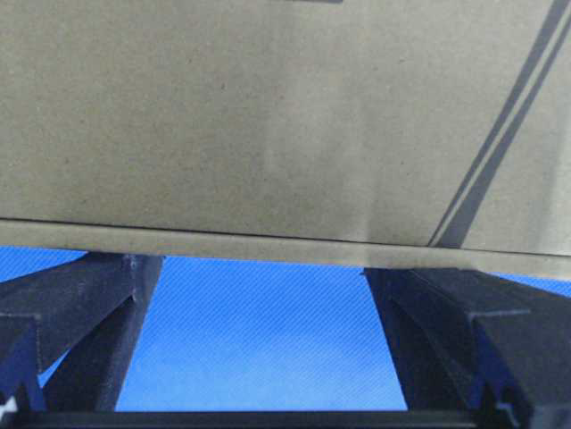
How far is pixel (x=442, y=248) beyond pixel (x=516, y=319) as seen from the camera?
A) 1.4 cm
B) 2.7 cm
B

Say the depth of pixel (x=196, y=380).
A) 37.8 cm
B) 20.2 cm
B

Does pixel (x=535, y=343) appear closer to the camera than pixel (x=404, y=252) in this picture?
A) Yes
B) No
A

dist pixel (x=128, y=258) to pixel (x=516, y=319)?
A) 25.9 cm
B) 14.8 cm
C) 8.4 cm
C

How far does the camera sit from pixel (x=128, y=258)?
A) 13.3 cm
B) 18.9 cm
A

